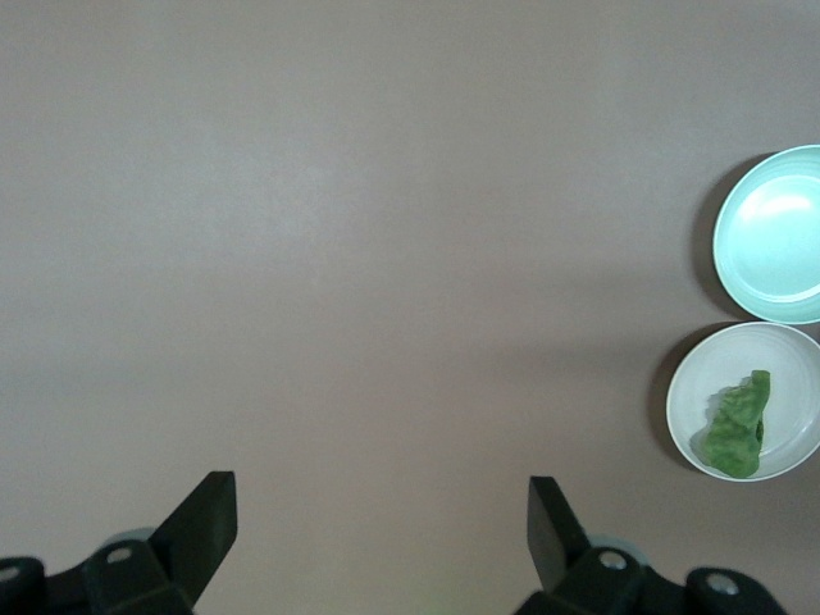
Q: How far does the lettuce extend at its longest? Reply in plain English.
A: Judging from the image, the lettuce is about 0.111 metres long.
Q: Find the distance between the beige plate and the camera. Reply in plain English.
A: The z-distance from the camera to the beige plate is 0.597 metres.
